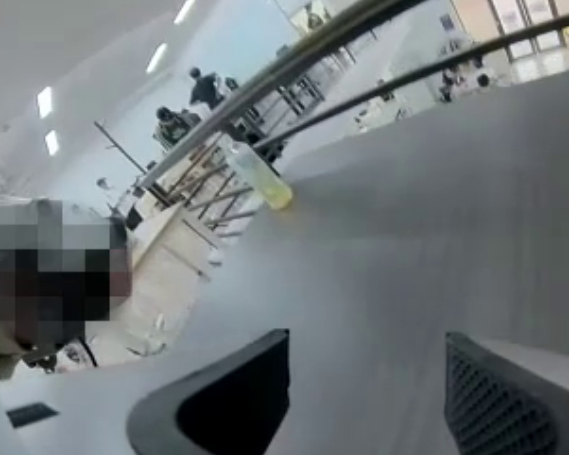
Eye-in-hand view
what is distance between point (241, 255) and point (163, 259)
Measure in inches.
52.4

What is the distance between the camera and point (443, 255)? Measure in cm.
30.8

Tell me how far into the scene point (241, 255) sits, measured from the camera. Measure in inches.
28.3

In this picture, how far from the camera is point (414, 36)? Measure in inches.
217.3

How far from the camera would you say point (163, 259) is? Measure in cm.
186.2

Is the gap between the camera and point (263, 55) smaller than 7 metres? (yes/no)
yes

